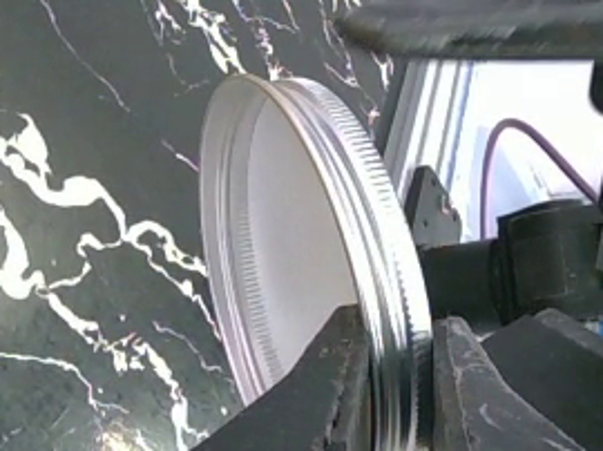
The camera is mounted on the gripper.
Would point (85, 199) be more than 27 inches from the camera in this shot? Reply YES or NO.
NO
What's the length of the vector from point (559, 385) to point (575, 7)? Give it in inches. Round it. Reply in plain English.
Going straight from point (559, 385) to point (575, 7) covers 4 inches.
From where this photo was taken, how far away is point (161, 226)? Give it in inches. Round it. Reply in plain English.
Point (161, 226) is at a depth of 16 inches.
